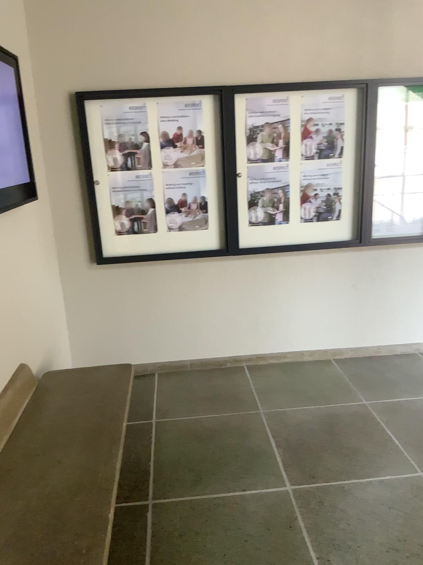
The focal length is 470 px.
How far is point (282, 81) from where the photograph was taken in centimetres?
311

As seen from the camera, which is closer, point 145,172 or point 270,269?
point 145,172

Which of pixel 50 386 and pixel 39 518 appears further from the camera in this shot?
pixel 50 386

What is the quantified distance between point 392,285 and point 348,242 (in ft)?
1.62

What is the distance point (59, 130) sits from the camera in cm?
307

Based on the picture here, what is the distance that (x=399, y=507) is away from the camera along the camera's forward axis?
214cm

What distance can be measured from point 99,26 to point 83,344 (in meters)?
2.15

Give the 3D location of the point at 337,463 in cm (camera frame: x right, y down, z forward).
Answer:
(66, 97, 244)

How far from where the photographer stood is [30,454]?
74.6 inches

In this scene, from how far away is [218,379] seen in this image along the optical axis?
341 centimetres

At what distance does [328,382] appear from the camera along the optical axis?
3287mm

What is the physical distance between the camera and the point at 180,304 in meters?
3.47

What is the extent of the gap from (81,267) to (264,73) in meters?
1.81

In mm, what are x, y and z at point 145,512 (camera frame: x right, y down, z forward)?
(-301, 1087, 2170)

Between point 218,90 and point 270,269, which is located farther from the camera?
point 270,269

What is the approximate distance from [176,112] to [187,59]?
332 millimetres

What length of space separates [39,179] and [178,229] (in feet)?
3.21

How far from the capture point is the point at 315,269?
350 centimetres

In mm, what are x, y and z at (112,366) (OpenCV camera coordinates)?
(-565, 517, 2703)

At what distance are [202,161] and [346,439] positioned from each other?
196 centimetres

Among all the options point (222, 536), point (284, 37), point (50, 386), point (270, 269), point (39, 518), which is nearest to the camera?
point (39, 518)

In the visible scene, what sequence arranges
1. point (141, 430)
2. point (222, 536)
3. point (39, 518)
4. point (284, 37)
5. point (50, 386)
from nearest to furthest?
point (39, 518)
point (222, 536)
point (50, 386)
point (141, 430)
point (284, 37)

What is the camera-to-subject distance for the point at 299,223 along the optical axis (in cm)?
338
